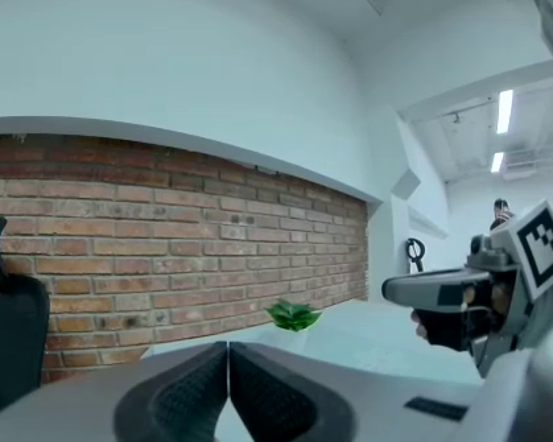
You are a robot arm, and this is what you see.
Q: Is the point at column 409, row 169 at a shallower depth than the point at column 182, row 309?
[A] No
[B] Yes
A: [A]
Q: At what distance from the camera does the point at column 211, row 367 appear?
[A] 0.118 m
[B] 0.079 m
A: [B]
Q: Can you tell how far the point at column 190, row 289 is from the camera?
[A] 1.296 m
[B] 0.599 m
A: [B]
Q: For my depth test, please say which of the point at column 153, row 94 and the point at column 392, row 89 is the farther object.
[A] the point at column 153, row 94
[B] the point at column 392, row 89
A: [B]
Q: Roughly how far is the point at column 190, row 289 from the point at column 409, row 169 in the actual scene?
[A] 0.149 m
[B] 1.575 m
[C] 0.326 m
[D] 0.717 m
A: [B]
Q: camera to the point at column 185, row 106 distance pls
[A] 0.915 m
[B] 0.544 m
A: [B]
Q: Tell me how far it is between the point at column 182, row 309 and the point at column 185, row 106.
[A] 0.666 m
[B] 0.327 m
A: [A]
